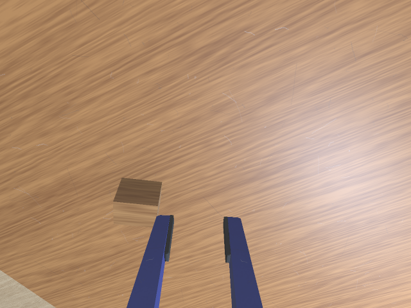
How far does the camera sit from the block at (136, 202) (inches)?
8.6 in
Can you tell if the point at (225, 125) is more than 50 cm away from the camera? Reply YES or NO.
NO
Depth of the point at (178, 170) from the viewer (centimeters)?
23.7 cm
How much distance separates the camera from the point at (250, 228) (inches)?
10.9 in
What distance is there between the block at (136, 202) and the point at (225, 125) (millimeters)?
89 mm
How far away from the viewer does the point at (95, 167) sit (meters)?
0.234 m
